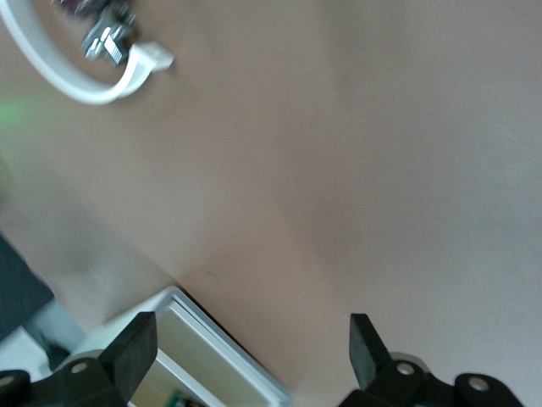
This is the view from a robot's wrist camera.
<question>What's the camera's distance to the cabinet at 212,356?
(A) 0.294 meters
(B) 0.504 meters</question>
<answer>(B) 0.504 meters</answer>
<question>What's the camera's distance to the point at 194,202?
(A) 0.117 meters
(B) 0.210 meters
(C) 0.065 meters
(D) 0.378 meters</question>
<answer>(D) 0.378 meters</answer>
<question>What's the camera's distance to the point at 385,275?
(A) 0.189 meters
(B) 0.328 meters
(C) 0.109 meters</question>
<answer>(B) 0.328 meters</answer>
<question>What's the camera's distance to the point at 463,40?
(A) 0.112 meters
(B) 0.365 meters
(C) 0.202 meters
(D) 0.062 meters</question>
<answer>(C) 0.202 meters</answer>
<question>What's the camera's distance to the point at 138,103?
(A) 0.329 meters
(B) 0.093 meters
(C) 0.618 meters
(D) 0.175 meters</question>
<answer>(A) 0.329 meters</answer>
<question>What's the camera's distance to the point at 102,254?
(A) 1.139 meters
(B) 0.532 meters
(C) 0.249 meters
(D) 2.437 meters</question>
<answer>(B) 0.532 meters</answer>
